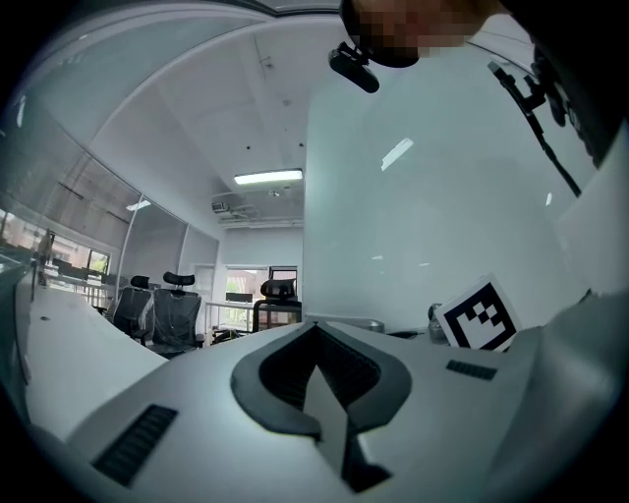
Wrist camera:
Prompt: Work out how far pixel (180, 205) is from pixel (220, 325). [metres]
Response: 3.18

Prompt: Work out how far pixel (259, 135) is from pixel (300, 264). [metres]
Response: 3.05

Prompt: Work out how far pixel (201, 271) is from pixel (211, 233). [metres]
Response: 1.06

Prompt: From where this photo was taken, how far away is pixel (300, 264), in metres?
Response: 3.87

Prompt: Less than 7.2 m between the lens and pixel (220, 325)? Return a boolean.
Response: True

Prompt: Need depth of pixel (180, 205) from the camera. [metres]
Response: 2.42

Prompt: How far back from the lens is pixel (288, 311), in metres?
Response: 1.04

